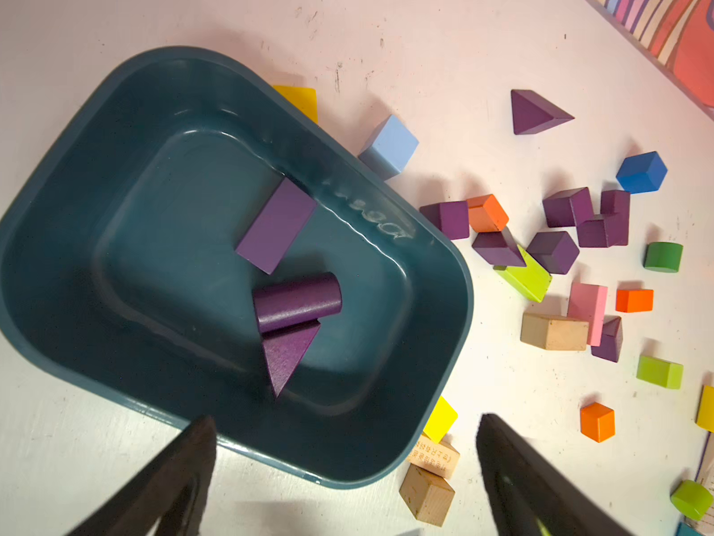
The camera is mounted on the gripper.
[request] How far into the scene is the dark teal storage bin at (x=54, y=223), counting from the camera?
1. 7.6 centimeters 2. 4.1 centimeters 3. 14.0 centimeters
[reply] 3
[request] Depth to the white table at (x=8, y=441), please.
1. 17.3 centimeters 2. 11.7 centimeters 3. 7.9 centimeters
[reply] 1
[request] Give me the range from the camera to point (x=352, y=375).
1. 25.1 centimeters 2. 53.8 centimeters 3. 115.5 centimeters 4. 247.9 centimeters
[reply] 1
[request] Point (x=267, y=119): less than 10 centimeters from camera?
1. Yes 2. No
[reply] 2
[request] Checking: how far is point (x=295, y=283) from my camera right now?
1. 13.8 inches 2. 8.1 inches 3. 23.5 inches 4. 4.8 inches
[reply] 2
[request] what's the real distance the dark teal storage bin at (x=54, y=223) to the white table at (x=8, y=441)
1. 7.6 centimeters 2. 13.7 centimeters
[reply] 2
